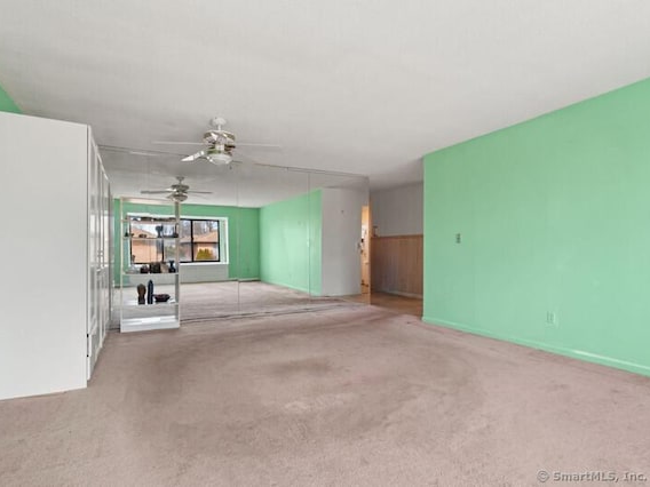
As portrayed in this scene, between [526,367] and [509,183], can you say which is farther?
[509,183]

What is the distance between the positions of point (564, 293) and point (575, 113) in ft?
6.04

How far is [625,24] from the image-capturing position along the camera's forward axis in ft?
7.77

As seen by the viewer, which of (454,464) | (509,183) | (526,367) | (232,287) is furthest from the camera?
(232,287)

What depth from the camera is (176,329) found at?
5082 millimetres

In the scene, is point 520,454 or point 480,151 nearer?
point 520,454

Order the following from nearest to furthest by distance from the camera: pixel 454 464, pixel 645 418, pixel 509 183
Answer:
pixel 454 464 < pixel 645 418 < pixel 509 183

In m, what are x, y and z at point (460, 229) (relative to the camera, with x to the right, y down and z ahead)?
(1.87, -0.20, 5.03)

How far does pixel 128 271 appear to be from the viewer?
5250 mm

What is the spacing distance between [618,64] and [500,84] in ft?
2.79

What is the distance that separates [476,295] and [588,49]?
2.97 m

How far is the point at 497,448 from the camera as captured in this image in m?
2.04

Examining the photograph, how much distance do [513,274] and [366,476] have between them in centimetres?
334

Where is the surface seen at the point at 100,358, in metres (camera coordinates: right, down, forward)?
(-2.31, 1.18, 3.74)

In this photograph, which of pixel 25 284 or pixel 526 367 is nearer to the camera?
pixel 25 284

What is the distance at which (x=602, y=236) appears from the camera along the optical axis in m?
3.49

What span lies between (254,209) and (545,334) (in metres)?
5.83

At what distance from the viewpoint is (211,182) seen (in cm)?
653

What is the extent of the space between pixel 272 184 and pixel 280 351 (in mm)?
4025

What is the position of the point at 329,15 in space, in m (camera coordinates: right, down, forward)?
(0.02, -1.42, 2.26)

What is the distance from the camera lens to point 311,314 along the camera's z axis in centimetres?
619

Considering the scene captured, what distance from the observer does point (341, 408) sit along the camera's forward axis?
255 cm

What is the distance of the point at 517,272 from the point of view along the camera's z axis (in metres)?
4.27
